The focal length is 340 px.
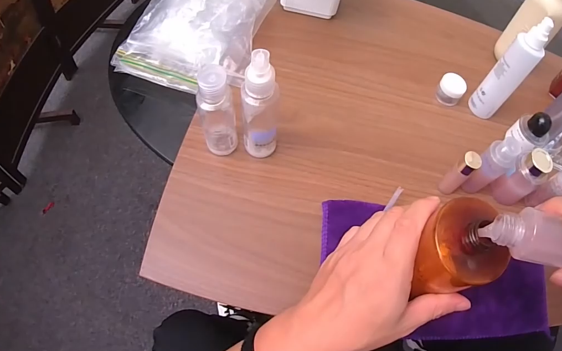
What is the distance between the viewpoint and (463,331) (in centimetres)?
30.5

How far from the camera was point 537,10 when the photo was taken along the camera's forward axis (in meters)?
0.367

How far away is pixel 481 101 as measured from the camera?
16.23 inches

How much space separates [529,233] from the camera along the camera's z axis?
17.2 cm

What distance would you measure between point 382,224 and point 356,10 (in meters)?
0.408

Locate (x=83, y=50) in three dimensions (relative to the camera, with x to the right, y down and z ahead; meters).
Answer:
(-0.869, -0.459, 1.190)

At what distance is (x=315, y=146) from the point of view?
0.403 metres

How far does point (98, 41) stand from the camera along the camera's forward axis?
4.093ft

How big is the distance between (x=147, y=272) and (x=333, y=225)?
205 mm

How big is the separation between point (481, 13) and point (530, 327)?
66.3 centimetres

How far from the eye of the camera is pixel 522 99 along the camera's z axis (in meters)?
0.454

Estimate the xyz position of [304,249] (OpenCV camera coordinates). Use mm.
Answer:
(22, 76, 344)

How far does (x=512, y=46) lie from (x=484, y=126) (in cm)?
13.6

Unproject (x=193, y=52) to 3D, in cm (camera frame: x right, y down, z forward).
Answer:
(-12.4, -15.6, 42.6)

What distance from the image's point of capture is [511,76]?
35.1 centimetres

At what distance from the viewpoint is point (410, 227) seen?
0.234 meters
